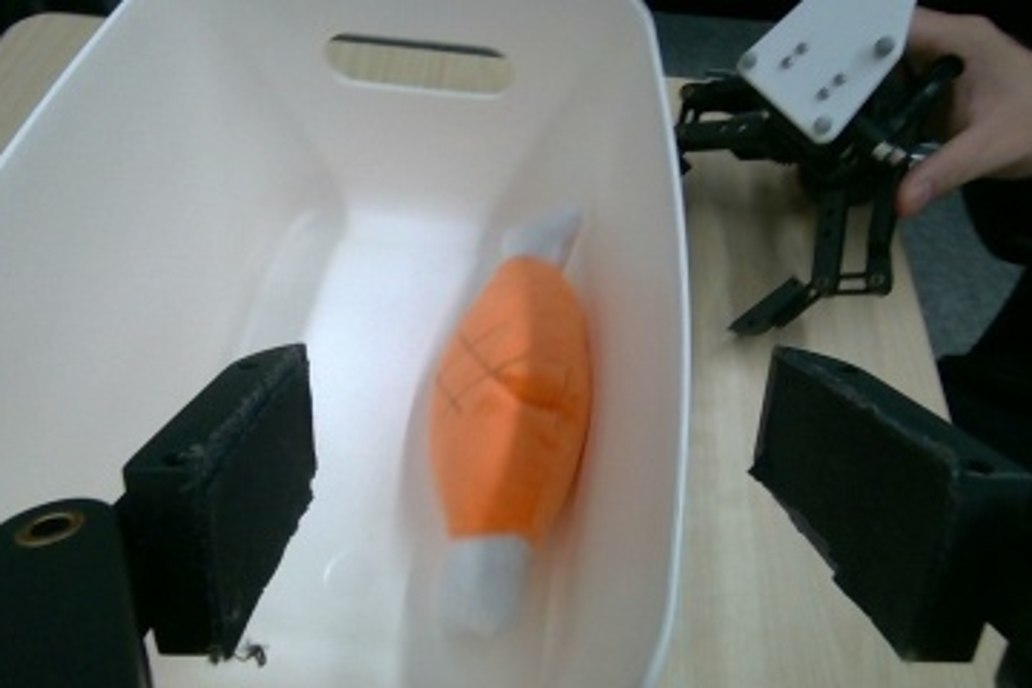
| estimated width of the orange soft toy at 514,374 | 6 cm |
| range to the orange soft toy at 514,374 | 23 cm |
